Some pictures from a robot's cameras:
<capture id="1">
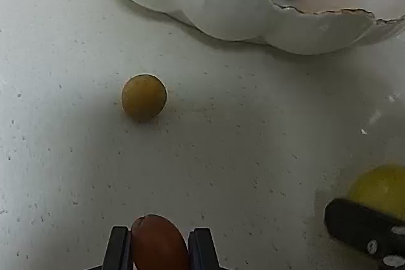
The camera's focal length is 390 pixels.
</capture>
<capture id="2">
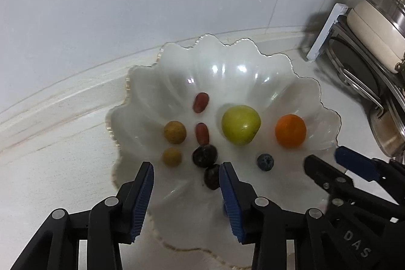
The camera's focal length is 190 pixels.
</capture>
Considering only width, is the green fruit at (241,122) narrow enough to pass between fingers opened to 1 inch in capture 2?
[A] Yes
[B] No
[B]
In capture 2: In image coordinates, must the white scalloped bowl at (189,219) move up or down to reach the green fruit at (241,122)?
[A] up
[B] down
[A]
